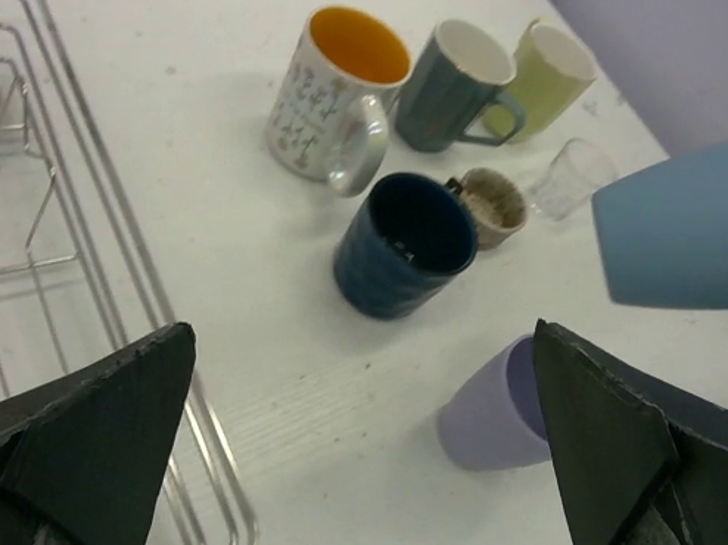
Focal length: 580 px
Input: Is pixel (625, 511) or pixel (697, 28) the nearer one?
Output: pixel (625, 511)
Input: Is pixel (351, 67) located more distant from the camera compared to pixel (395, 255)?
Output: yes
Input: what is distance between pixel (25, 34) and the small beige pot @ (494, 202)
Output: approx. 427 mm
